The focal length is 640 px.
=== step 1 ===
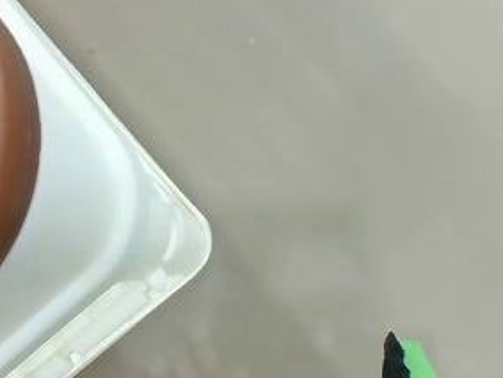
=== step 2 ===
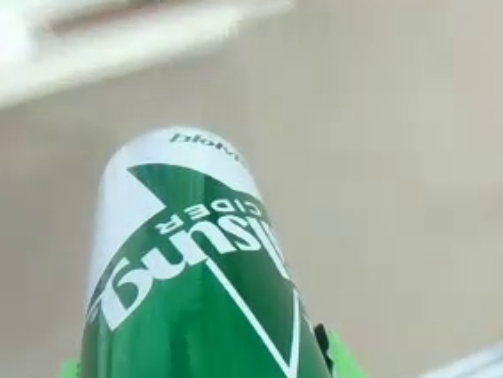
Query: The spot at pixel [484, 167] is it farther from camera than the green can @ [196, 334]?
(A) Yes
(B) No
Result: A
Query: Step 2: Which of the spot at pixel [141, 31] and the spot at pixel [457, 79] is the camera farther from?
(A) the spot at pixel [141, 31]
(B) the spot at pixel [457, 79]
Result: B
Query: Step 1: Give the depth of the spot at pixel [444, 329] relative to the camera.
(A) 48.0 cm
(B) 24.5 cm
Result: B
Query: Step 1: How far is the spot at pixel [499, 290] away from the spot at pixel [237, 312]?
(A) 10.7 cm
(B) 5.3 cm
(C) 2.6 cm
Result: A
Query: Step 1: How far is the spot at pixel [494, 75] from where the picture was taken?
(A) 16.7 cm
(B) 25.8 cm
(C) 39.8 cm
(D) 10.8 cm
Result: B
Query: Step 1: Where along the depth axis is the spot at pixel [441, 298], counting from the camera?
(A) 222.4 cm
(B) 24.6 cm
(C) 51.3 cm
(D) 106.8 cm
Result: B
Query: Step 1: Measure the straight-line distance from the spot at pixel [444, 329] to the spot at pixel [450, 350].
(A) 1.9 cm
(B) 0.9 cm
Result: B
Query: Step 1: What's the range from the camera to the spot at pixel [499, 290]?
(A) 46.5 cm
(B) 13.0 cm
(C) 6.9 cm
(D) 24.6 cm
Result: D
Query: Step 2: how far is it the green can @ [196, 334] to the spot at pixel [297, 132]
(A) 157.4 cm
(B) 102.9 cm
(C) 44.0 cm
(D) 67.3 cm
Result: C
